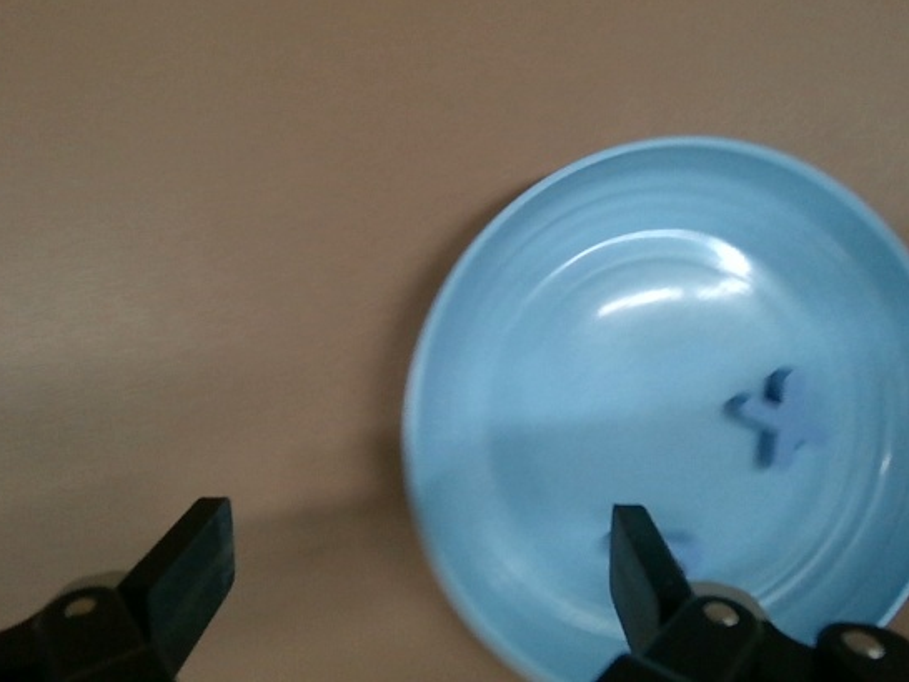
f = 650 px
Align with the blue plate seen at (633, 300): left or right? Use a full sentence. To reach the blue plate seen at (633, 300), the hand has to go right.
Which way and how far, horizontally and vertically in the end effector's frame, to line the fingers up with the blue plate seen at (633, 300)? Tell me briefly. It's 73 mm right and 52 mm up.
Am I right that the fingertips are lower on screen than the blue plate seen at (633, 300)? Yes.
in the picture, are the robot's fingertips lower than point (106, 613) No.
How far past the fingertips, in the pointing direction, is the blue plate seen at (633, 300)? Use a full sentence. The approach depth from the fingertips to the blue plate seen at (633, 300) is about 79 mm.
